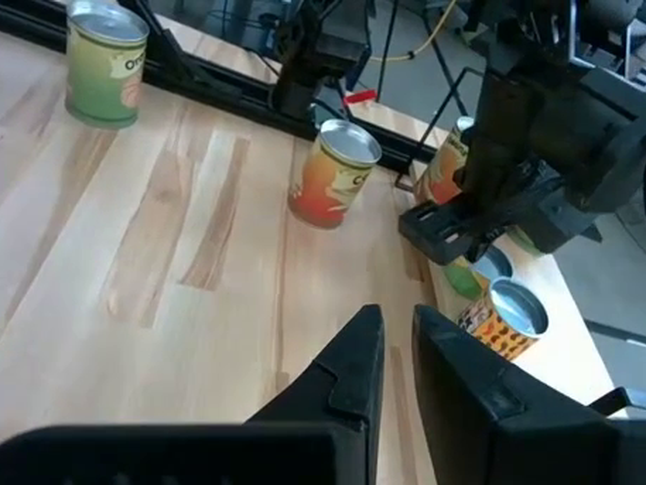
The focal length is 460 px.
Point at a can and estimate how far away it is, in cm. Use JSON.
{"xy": [106, 30], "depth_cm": 41.7}
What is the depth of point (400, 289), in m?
0.502
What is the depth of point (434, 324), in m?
0.093
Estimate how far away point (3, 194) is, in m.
0.370
